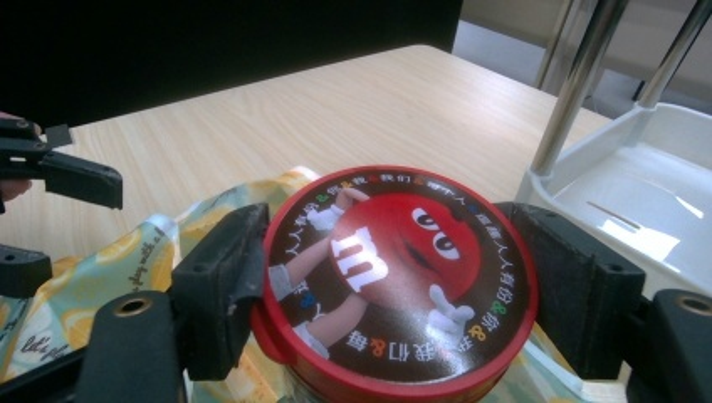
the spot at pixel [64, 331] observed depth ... 0.135 meters
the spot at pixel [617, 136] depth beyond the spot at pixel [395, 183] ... 0.207 meters
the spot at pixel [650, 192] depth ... 0.289 meters
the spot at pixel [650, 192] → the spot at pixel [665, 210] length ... 0.019 meters
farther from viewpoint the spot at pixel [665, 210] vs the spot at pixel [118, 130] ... the spot at pixel [118, 130]
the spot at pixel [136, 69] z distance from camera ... 0.733 meters
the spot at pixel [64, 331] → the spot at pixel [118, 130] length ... 0.318 meters
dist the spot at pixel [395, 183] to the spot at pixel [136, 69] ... 0.829 meters
